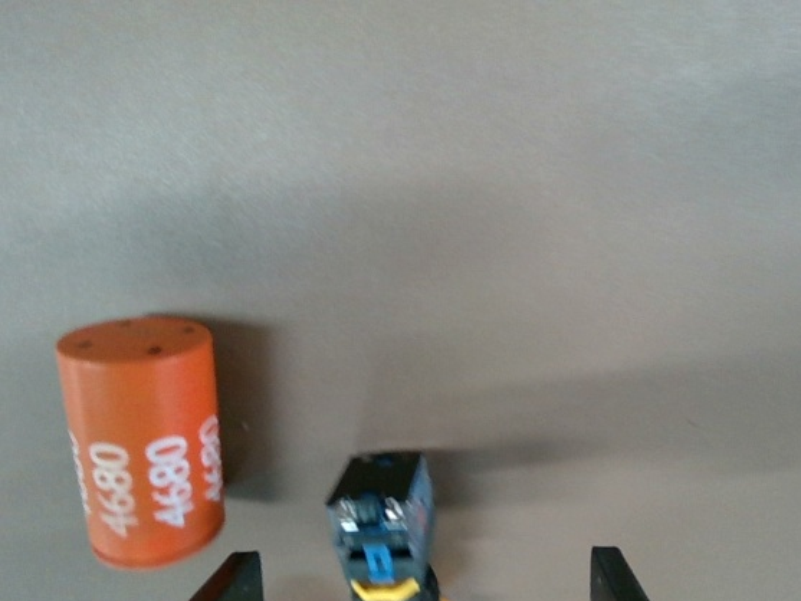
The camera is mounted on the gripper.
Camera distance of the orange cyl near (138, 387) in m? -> 0.173 metres
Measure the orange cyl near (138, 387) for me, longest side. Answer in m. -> 0.086 metres
